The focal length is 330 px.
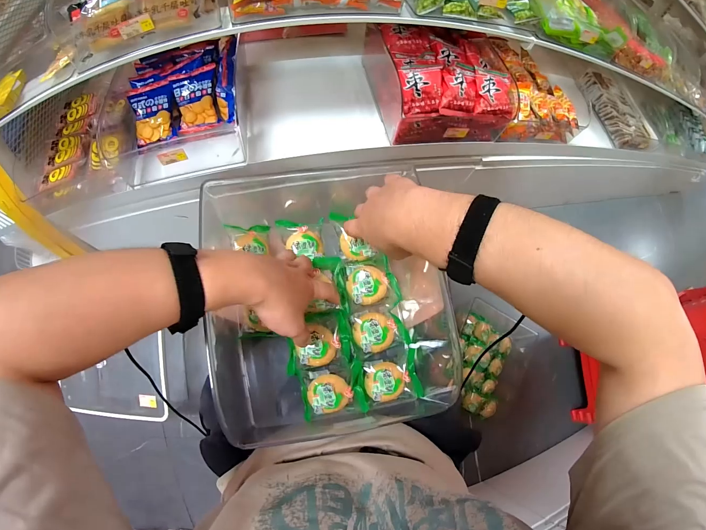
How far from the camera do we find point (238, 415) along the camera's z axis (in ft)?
1.18

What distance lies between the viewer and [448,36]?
0.55 meters

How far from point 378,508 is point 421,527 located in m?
0.07

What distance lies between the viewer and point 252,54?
0.63 m

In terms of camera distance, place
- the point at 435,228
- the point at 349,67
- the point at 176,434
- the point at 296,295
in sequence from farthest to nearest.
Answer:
the point at 176,434
the point at 349,67
the point at 296,295
the point at 435,228

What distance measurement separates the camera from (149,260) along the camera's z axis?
8.25 inches

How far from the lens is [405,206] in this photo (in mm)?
271

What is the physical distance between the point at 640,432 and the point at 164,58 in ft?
2.73

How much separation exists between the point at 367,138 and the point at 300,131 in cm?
13.1

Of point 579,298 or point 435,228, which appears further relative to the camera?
point 435,228

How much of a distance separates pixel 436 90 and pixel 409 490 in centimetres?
56.4

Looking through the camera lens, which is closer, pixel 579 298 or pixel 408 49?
pixel 579 298

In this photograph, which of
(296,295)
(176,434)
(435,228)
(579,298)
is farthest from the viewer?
(176,434)

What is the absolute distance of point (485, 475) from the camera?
85.7cm

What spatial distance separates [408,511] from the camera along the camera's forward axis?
0.21 metres

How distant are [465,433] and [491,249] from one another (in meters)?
0.38

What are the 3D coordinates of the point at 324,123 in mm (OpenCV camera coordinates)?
(-56, -277, 603)

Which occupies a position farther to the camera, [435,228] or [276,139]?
[276,139]

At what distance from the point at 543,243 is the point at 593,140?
0.88m

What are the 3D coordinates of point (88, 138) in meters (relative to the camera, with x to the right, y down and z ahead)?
(-0.532, -0.248, 0.461)

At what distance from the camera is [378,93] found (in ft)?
2.02

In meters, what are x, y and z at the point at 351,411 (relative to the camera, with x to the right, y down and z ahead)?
(-0.003, 0.195, 0.407)

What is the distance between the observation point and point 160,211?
50.6 centimetres
